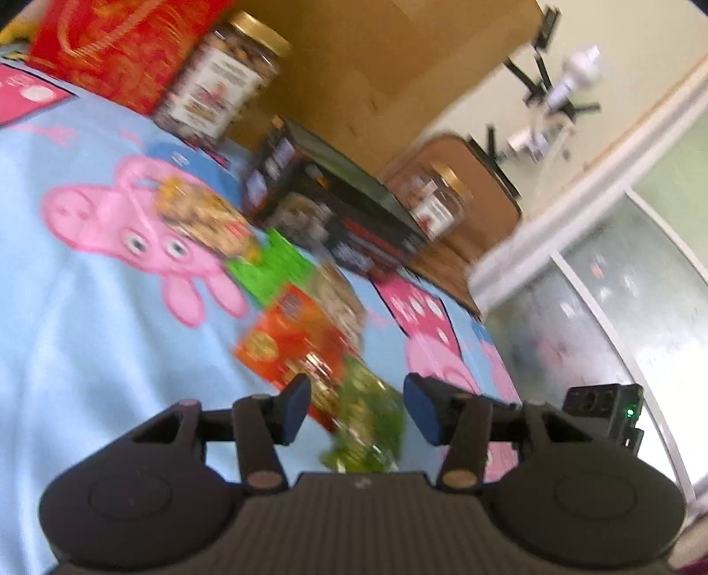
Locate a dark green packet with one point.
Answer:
[367, 419]

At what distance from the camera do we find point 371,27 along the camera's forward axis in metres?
0.35

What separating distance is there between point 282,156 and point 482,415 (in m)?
0.26

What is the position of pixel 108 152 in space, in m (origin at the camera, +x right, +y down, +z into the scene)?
(-0.206, -0.122, 0.185)

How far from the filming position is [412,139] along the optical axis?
52.5 cm

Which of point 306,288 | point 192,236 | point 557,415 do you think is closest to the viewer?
point 557,415

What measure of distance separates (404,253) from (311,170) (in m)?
0.16

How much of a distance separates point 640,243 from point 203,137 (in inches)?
34.12

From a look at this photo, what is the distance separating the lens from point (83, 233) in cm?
13.7

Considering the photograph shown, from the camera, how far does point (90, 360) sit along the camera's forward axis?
0.11 m

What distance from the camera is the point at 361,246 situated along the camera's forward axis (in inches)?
13.73

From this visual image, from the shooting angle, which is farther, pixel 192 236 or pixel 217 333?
pixel 192 236

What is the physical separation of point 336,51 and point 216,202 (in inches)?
13.35

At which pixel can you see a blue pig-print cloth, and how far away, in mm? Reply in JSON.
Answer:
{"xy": [89, 319], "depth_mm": 119}

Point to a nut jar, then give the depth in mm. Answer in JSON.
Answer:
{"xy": [217, 84], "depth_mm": 259}

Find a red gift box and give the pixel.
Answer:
[110,40]

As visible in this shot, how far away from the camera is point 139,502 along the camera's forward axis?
44 millimetres

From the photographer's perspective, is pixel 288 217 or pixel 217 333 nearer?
pixel 217 333

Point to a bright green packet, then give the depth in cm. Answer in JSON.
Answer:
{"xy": [270, 265], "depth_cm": 23.6}

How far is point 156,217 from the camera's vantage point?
0.641ft

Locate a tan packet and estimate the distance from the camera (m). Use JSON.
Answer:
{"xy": [340, 296], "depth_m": 0.275}

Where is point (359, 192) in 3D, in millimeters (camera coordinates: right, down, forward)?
(-2, -104, 298)

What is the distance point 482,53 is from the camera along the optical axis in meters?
0.41
